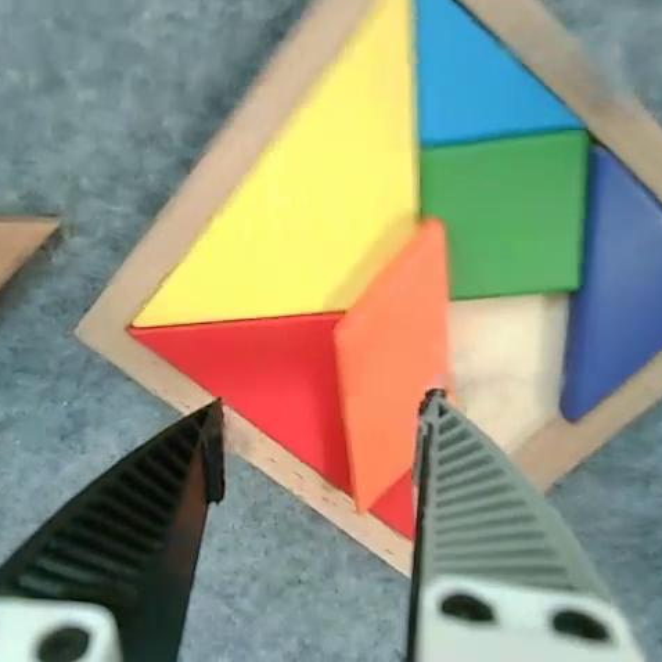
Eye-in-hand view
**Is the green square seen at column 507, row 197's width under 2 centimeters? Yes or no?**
No

